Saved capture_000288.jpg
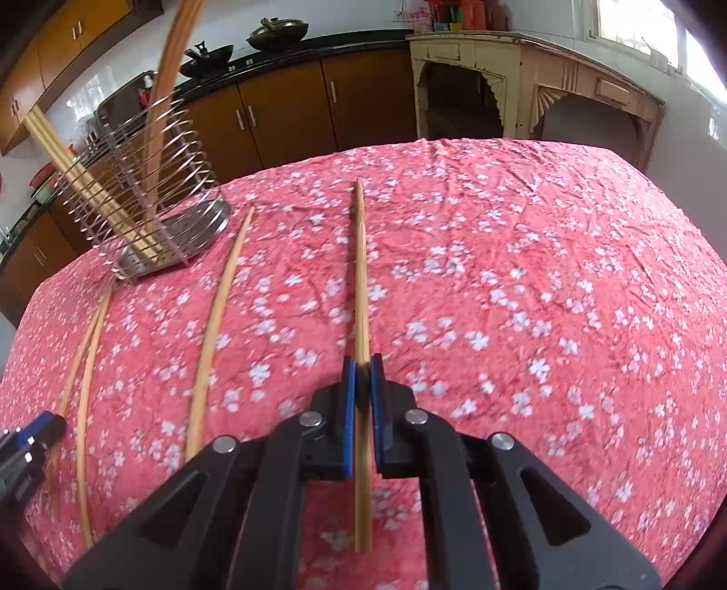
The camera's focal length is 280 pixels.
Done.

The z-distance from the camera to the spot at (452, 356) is 0.12m.
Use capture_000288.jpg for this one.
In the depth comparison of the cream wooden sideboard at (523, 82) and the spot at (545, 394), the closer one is the spot at (545, 394).
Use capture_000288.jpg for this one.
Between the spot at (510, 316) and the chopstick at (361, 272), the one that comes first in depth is the spot at (510, 316).
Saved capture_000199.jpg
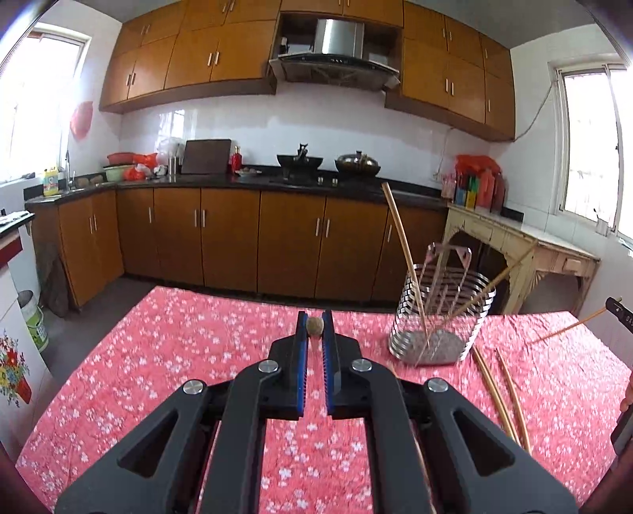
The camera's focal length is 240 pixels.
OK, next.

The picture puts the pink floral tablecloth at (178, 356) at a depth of 0.26m.
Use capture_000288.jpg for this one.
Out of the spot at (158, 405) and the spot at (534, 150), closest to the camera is the spot at (158, 405).
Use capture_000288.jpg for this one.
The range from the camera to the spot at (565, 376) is 0.11m.
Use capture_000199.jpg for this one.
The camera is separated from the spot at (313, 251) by 1.40m.
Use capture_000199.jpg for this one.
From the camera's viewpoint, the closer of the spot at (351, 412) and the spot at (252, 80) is the spot at (351, 412).
